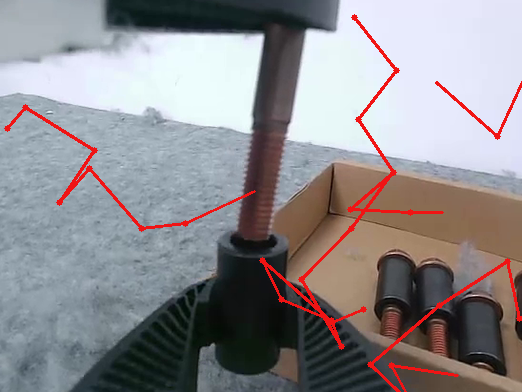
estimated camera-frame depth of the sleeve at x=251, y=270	10.3 centimeters
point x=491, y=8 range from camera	34.5 centimeters
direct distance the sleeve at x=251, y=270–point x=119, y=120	49.2 centimeters
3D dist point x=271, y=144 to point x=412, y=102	34.1 centimeters
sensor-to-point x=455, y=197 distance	26.1 centimeters
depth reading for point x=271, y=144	9.9 centimeters
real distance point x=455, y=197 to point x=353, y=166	6.6 centimeters
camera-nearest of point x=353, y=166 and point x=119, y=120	Point x=353, y=166
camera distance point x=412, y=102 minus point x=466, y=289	19.1 centimeters
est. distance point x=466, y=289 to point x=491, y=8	25.4 centimeters
